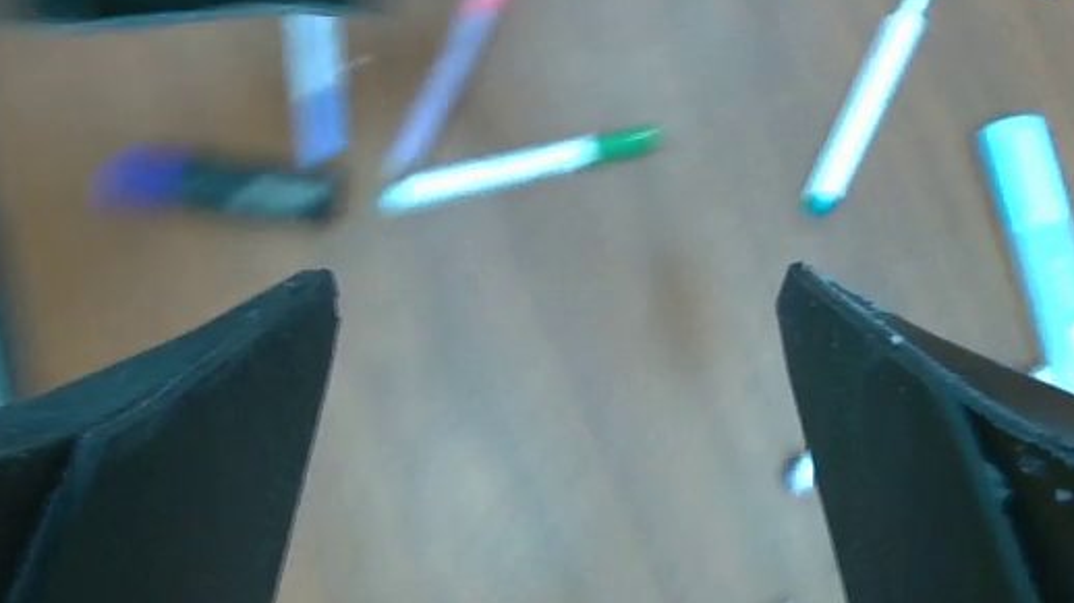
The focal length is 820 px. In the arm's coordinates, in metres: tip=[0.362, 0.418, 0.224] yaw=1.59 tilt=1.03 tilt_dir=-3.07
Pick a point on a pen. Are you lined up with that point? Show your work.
Pen: at (886, 61)
Where the gripper would land if lowered vertically: (607, 299)
Gap right in the image ≈ 0.123 m
Gap up in the image ≈ 0.102 m
Image right, in the arm's axes = (cos(yaw), sin(yaw)) = (cos(1.59), sin(1.59)) = (-0.019, 1.000)
Image up, in the arm's axes = (-sin(yaw), cos(yaw)) = (-1.000, -0.019)
Move = gap right * image right + gap up * image up = 0.123 * (-0.019, 1.000) + 0.102 * (-1.000, -0.019) = (-0.104, 0.121) m
Goal = tip + move = (0.362, 0.418) + (-0.104, 0.121) = (0.258, 0.539) m
Length of the move = sqrt((-0.104)^2 + 0.121^2) = 0.160 m
Lined up (within 0.02 m)? 0.160 >= 0.02, so no
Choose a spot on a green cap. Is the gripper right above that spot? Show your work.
Green cap: at (637, 141)
Where the gripper would land if lowered vertically: (607, 299)
Gap right in the image ≈ 0.014 m
Gap up in the image ≈ 0.069 m
Image right, in the arm's axes = (cos(yaw), sin(yaw)) = (cos(1.59), sin(1.59)) = (-0.019, 1.000)
Image up, in the arm's axes = (-sin(yaw), cos(yaw)) = (-1.000, -0.019)
Move = gap right * image right + gap up * image up = 0.014 * (-0.019, 1.000) + 0.069 * (-1.000, -0.019) = (-0.069, 0.013) m
Goal = tip + move = (0.362, 0.418) + (-0.069, 0.013) = (0.293, 0.431) m
Length of the move = sqrt((-0.069)^2 + 0.013^2) = 0.070 m
Lined up (within 0.02 m)? 0.070 >= 0.02, so no
